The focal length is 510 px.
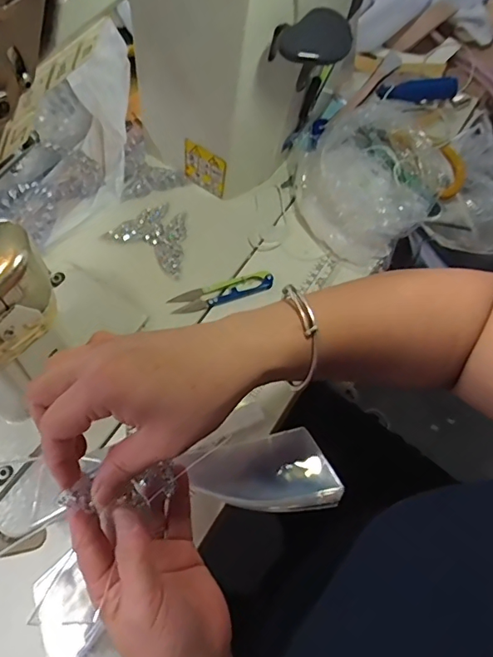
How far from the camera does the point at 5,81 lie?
0.586 feet

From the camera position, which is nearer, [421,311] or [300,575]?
[421,311]

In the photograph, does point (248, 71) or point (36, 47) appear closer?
point (36, 47)

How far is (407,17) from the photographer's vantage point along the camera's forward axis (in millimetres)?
651

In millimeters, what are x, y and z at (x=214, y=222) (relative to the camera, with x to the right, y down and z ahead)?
(-34, -112, 529)

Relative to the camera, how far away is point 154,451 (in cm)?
26.6

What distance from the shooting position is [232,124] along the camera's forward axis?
1.480 feet

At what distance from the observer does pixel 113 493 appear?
0.911 feet

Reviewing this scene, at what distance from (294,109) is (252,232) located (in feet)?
0.422

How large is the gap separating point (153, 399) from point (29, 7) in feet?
0.559

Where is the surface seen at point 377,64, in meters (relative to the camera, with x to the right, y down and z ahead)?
(0.170, -0.342, 0.648)

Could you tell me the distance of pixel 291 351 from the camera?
0.279m

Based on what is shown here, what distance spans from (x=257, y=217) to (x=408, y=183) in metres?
0.164

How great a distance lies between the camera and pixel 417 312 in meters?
0.312

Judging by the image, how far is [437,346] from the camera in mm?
316

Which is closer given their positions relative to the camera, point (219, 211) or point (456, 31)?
point (219, 211)

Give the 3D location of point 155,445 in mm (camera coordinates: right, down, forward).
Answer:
(-47, 61, 264)

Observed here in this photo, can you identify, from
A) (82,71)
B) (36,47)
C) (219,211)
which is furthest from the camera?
(219,211)

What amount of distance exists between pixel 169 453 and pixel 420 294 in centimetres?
18.0

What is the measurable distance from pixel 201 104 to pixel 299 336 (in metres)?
0.273

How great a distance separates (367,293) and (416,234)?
277mm

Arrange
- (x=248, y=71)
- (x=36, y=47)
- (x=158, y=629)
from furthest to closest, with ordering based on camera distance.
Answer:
(x=248, y=71) > (x=158, y=629) > (x=36, y=47)

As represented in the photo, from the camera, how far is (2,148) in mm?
231
